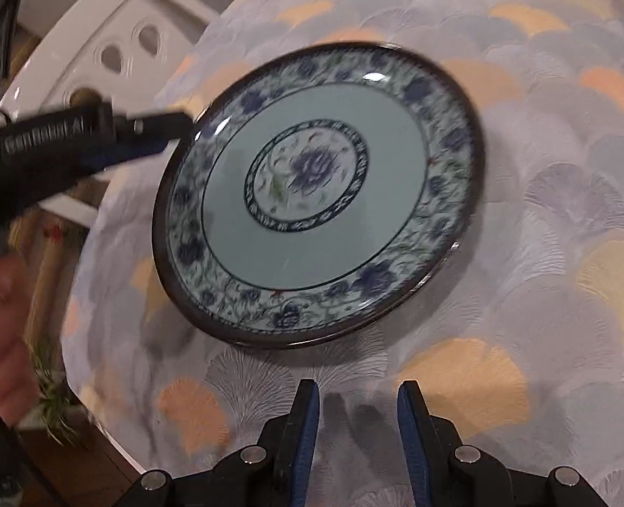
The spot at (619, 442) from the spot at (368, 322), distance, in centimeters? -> Roughly 12.6 cm
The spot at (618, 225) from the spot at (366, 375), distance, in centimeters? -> Roughly 14.1 cm
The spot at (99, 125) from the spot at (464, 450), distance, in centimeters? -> Roughly 15.9 cm
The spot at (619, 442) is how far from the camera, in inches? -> Roughly 3.1 in
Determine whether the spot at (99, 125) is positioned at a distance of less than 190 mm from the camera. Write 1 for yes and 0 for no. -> 1
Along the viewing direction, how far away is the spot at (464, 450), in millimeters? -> Roughly 64 mm
